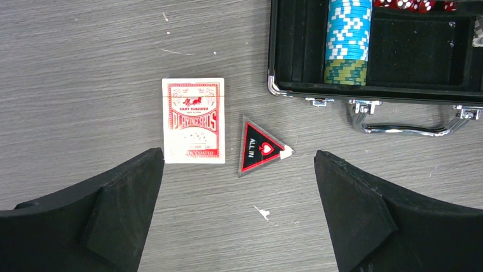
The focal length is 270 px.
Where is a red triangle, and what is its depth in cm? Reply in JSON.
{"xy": [261, 146], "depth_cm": 30.1}
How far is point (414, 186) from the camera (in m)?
0.307
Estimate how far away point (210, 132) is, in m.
0.290
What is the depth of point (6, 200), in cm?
32.2
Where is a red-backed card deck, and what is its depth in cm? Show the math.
Location: (194, 120)
Endpoints: (193, 78), (194, 163)
Apparent size = sqrt((194 - 193)^2 + (163 - 78)^2) = 85 px
Actual size: about 9.0 cm
Distance from the camera = focal length * actual size / apparent size = 270 * 9.0 / 85 = 28.6 cm
